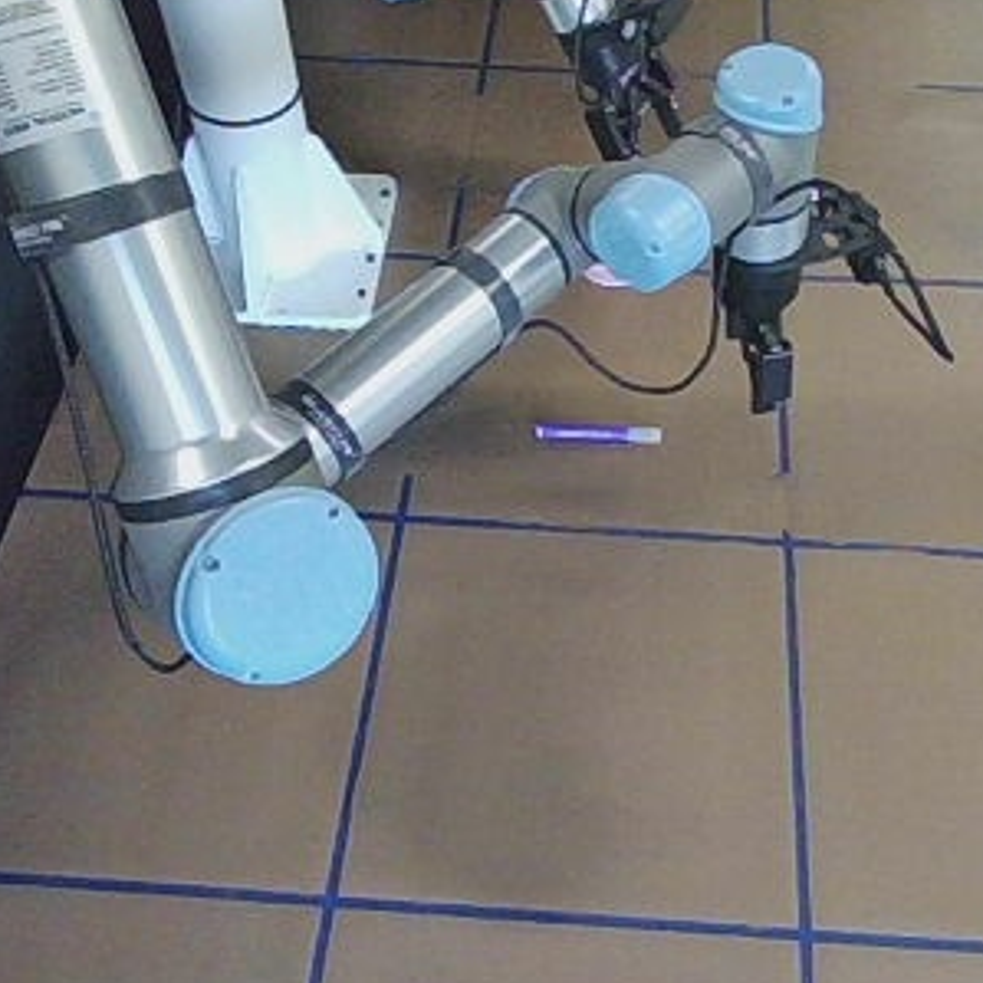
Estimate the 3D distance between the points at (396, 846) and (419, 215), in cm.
83.5
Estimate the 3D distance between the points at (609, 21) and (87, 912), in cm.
96.6
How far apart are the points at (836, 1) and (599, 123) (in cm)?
76.5
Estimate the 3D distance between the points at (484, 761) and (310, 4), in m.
1.263
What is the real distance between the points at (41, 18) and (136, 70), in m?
0.049
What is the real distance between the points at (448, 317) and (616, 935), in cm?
51.9
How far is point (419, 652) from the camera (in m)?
1.163
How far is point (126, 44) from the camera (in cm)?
60.7
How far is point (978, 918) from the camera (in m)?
1.016
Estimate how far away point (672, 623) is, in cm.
118.1
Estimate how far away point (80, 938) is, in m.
1.004
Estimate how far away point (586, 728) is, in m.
1.117
